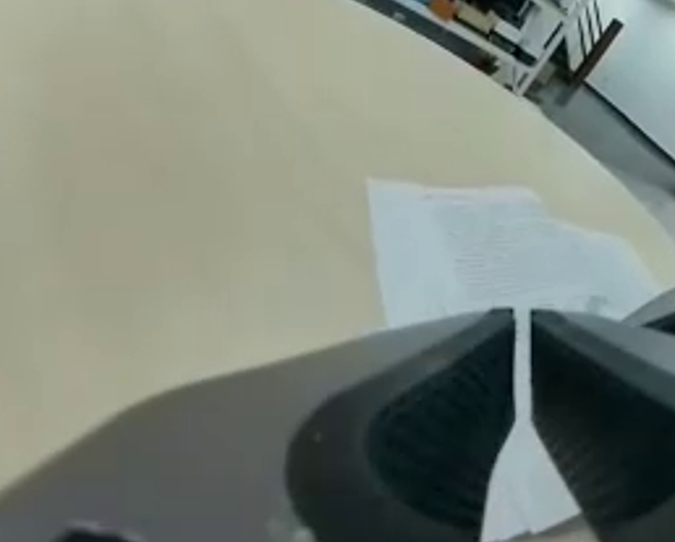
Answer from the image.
Input: what is distance between the book seen at <472, 231> and the spot at pixel <417, 271>
Measure in millimetres.
Output: 86 millimeters
Input: The spot at pixel <252, 323> is less than 130 millimeters from camera, true?
Output: no
Input: What is the distance between the camera and the spot at pixel <540, 27> in millimetres?
Output: 2083 millimeters
Input: Looking at this photo, what's the depth of the spot at pixel <417, 66> in millimetres?
Output: 596 millimeters
Input: I'd like the distance from the camera to the book seen at <472, 231>. Measure in millimetres.
Output: 347 millimeters
